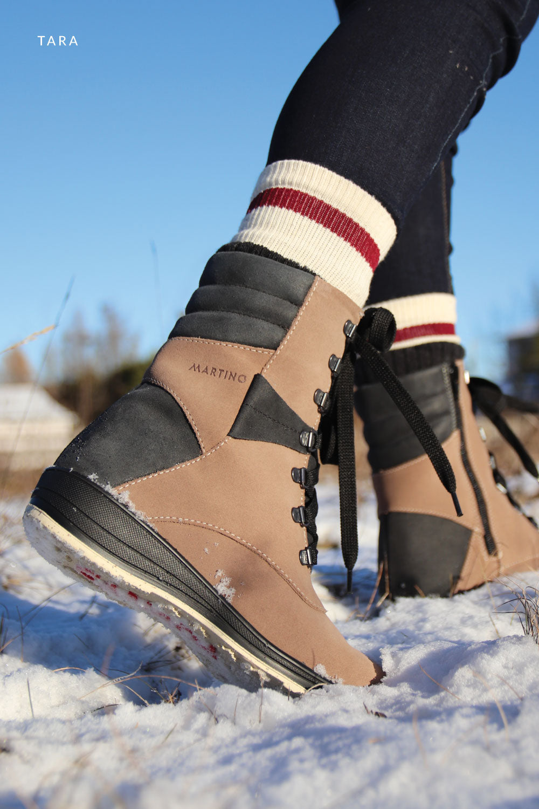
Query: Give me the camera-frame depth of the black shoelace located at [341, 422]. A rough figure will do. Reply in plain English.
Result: The black shoelace located at [341, 422] lies at roughly 53 cm from the camera.
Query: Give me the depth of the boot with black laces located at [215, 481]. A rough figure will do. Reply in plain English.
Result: The boot with black laces located at [215, 481] lies at roughly 48 cm from the camera.
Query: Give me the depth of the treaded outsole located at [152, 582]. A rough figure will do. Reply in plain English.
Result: The treaded outsole located at [152, 582] lies at roughly 45 cm from the camera.
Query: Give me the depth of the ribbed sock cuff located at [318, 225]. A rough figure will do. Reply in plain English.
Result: The ribbed sock cuff located at [318, 225] lies at roughly 50 cm from the camera.
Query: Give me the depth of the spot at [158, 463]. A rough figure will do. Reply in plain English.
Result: The spot at [158, 463] lies at roughly 47 cm from the camera.
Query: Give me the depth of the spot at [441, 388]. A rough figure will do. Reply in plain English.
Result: The spot at [441, 388] lies at roughly 66 cm from the camera.
